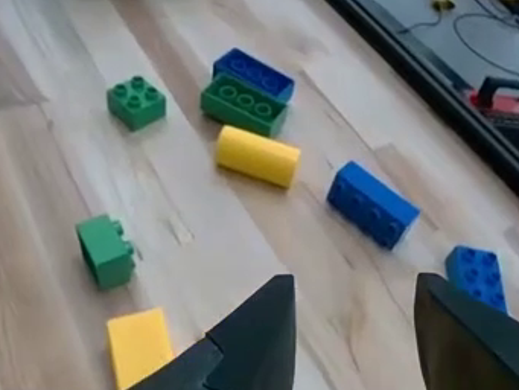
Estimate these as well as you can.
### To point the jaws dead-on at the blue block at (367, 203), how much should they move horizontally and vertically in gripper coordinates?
Right by 3.4cm, down by 6.2cm

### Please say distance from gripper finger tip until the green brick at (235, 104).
Approximately 32.1cm

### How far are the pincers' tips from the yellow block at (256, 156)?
Approximately 26.6cm

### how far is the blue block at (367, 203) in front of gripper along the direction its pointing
Approximately 23.8cm

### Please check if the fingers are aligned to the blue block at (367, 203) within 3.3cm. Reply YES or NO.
NO

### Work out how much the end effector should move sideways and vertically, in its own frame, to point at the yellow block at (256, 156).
Left by 4.6cm, down by 3.3cm

